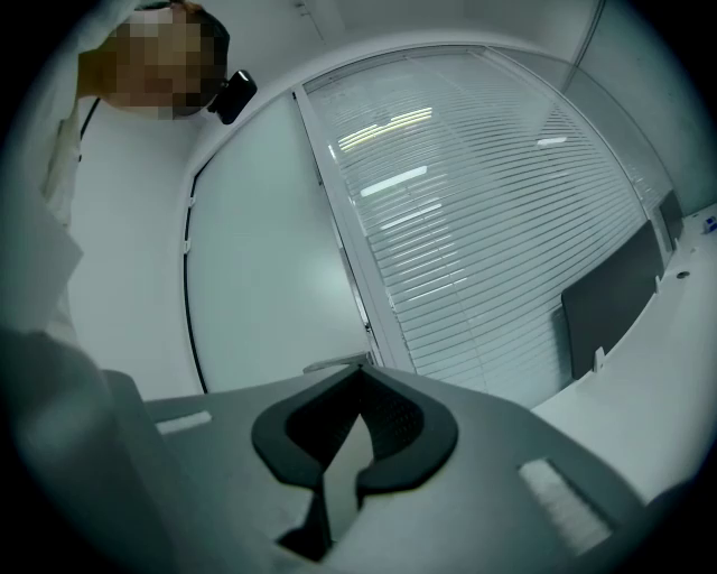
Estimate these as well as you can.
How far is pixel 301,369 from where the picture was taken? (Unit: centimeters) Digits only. 45.8
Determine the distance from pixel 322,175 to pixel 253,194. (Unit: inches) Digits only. 13.5
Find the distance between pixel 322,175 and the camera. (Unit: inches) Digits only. 18.4
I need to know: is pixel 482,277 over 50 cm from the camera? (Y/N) N
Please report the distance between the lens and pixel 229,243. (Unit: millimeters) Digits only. 596
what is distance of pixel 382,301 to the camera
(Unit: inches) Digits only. 15.1
